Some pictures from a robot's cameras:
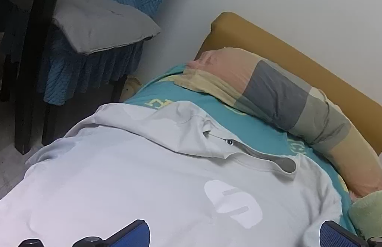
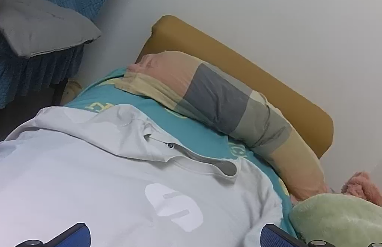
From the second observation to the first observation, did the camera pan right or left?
left
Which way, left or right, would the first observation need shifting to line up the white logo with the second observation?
left
